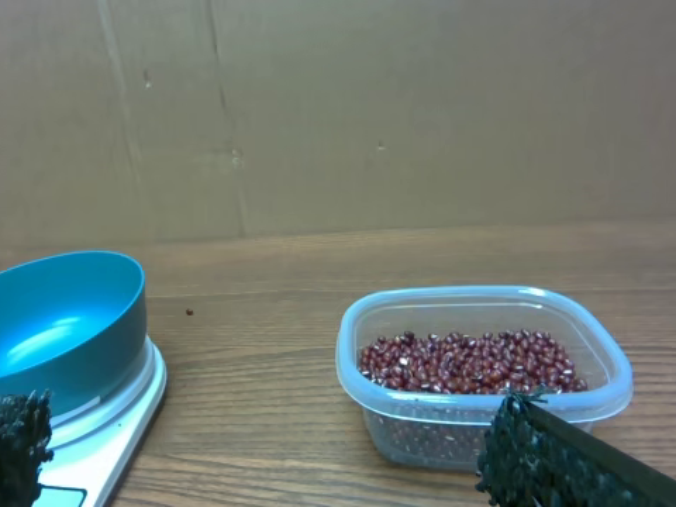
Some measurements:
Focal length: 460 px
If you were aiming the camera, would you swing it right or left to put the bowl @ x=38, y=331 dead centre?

left

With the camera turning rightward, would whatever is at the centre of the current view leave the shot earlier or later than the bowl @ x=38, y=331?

later

